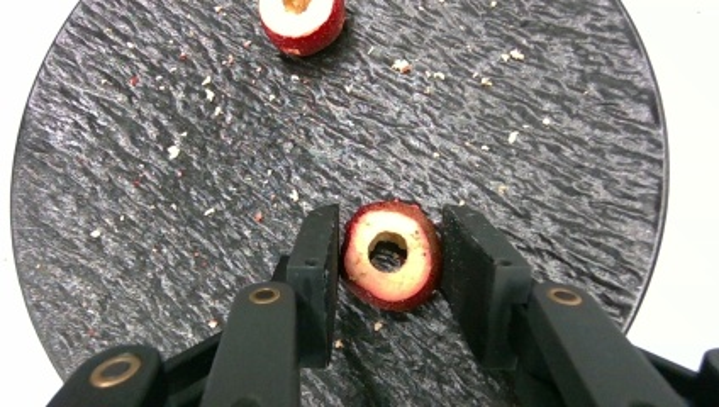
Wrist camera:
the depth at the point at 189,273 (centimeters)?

12.7 cm

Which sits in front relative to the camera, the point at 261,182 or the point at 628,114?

the point at 628,114

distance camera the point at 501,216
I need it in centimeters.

11.3 cm

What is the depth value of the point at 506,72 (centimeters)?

11.8 cm

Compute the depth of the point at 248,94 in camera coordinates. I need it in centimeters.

13.5 cm

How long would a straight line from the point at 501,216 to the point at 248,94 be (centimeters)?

9.8 cm

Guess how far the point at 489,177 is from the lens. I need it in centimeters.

11.6 cm

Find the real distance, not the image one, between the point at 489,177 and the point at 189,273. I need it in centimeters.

10.5 cm

